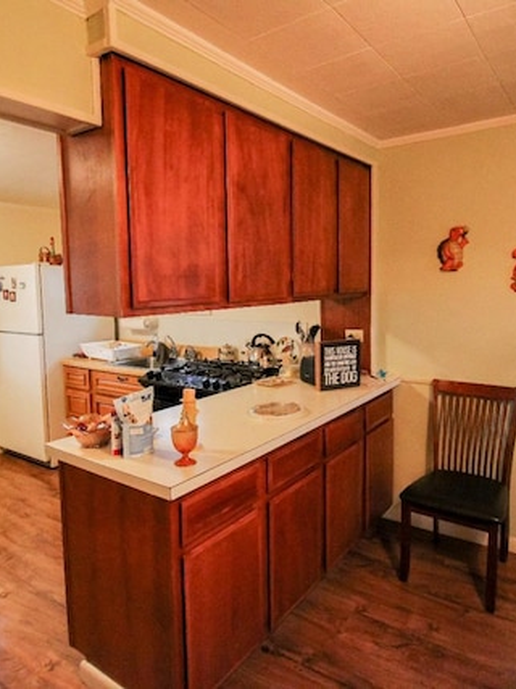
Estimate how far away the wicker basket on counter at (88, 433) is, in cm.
180.5
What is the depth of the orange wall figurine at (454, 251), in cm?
283.2
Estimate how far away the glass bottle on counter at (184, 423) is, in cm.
165.9
